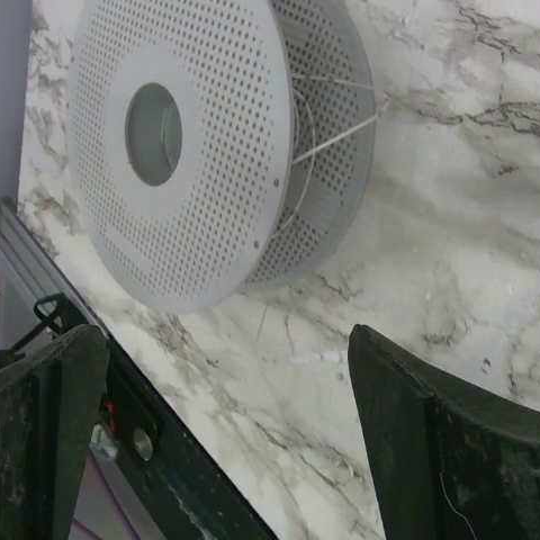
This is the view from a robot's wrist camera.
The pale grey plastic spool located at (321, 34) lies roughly 18.4 centimeters from the fingertips.
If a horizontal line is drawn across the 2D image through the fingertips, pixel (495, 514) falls below it.
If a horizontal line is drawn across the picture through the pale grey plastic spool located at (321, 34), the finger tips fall below it.
